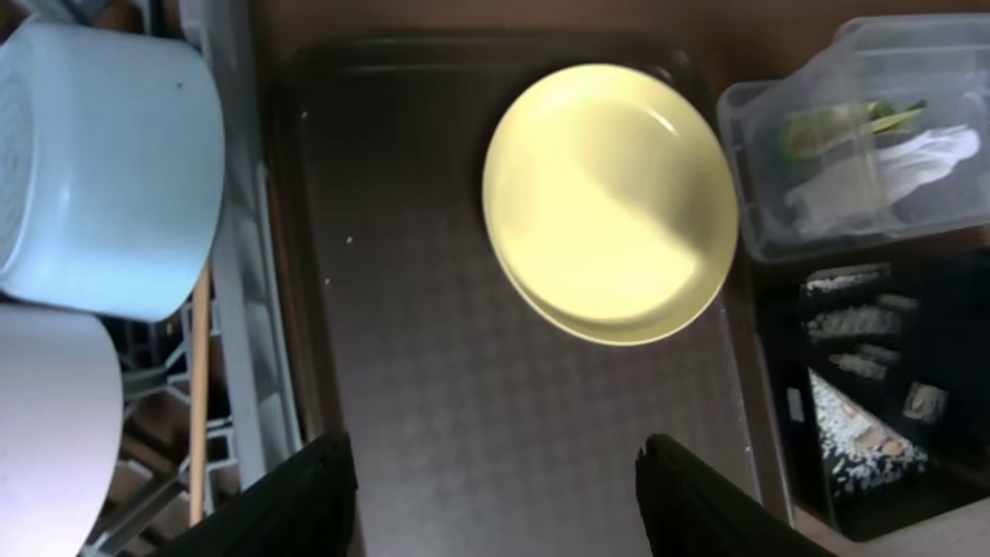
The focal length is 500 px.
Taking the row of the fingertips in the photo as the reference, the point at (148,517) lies below it.
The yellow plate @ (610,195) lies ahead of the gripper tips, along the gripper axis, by 26 cm.
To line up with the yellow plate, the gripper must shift right.
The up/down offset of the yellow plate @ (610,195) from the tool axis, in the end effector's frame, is 3 cm down.
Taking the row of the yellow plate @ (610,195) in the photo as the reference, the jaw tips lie below it.
